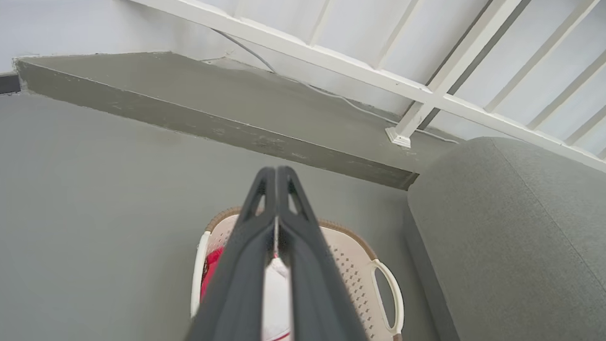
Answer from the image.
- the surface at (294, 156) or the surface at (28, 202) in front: surface at (28, 202)
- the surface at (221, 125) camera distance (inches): 28
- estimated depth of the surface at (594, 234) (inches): 18
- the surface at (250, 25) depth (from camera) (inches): 27
